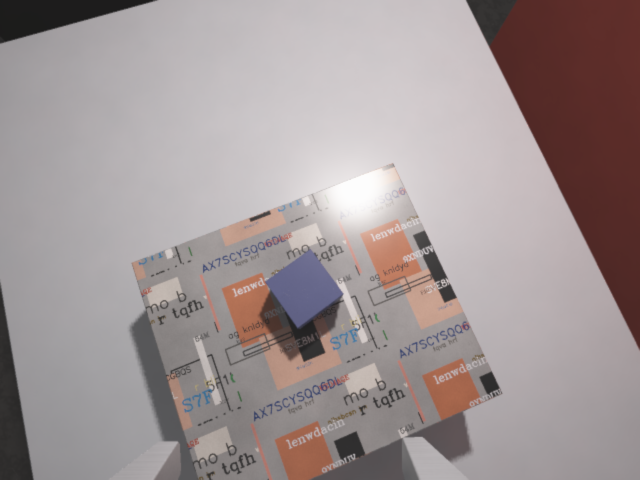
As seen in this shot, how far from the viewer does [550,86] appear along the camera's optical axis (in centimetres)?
69.5

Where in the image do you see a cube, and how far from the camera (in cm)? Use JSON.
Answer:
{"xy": [304, 289], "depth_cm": 26.1}

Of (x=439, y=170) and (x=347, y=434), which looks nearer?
(x=347, y=434)

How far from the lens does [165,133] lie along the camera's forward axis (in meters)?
0.427

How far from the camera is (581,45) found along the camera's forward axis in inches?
23.95

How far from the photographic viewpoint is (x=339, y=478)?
1.165 ft

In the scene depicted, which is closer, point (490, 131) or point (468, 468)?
point (468, 468)

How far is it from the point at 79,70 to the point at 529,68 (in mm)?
708

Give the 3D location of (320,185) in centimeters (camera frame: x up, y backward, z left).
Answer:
(5.5, -41.5, -0.1)

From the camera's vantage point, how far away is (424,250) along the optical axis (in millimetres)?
304

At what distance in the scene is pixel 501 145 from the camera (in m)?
0.426

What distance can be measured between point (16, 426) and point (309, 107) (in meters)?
1.249

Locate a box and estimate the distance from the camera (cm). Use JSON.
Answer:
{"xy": [323, 369], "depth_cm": 28.5}

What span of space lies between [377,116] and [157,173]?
9.30 inches

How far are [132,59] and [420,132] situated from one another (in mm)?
323

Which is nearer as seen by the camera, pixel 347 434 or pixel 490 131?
pixel 347 434

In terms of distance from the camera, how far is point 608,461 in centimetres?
35.9

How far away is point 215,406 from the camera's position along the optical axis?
279 millimetres

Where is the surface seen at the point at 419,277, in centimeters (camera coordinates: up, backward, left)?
(-2.8, -30.0, -7.3)
